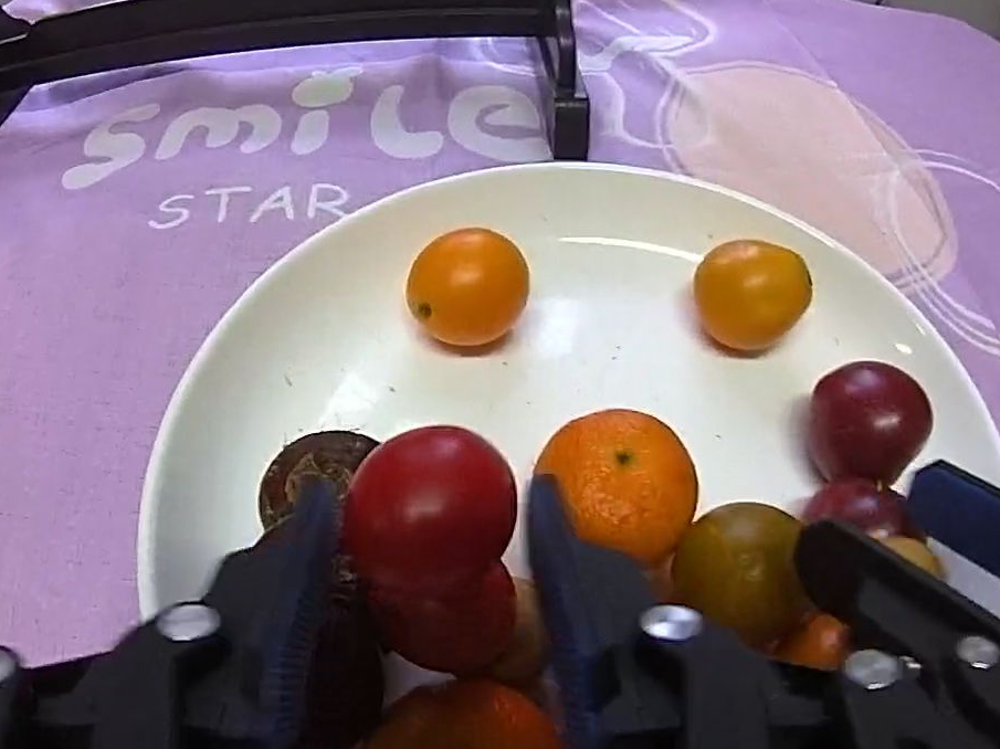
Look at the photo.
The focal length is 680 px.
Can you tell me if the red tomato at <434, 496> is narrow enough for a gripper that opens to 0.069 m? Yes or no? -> Yes.
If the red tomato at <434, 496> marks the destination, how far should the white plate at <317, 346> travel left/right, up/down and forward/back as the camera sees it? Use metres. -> 0.037 m right, 0.021 m down, 0.113 m back.
